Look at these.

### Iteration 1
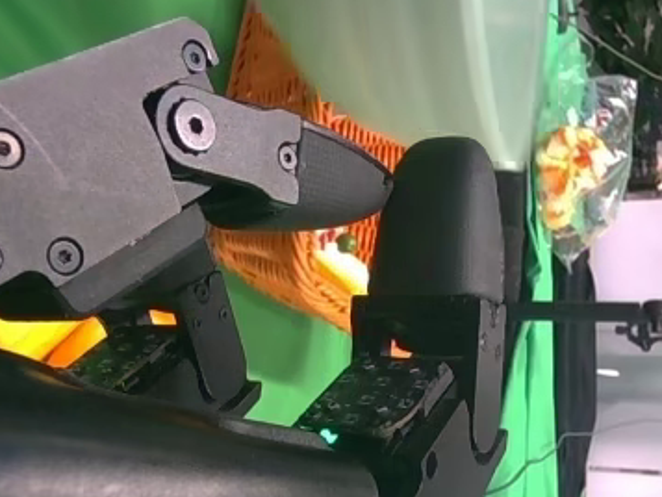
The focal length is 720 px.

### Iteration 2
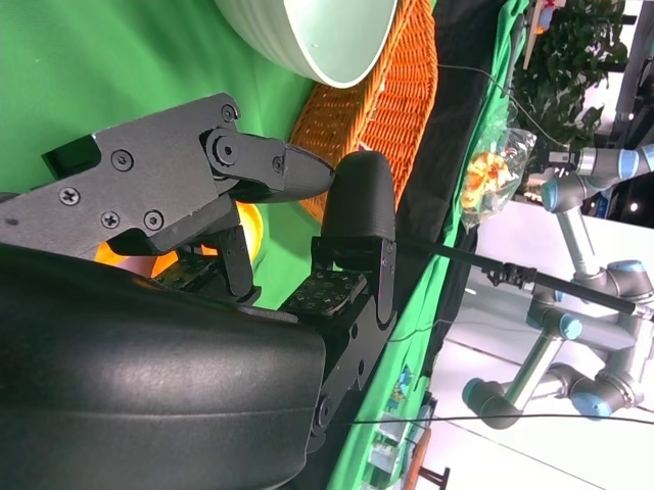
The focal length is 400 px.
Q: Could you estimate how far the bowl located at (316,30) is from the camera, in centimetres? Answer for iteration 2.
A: It's about 31.8 centimeters away.
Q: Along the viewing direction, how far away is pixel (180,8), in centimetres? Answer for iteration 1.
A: Close to 42.9 centimeters.
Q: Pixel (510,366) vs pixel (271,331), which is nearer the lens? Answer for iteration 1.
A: Looks like pixel (271,331).
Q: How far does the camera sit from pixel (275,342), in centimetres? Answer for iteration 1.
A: That's 49.7 centimeters.
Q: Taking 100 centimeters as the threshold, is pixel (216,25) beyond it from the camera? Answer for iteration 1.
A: no
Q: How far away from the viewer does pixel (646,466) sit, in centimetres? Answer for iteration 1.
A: About 168.0 centimeters from the camera.
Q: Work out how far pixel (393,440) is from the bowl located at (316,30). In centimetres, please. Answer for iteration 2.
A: They're about 79.8 centimeters apart.
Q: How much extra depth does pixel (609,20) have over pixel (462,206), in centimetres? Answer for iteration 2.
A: Something like 260.9 centimeters.
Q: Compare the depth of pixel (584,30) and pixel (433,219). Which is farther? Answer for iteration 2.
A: Pixel (584,30), it's more distant.
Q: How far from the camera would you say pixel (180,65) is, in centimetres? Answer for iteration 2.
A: The depth is 26.8 centimeters.
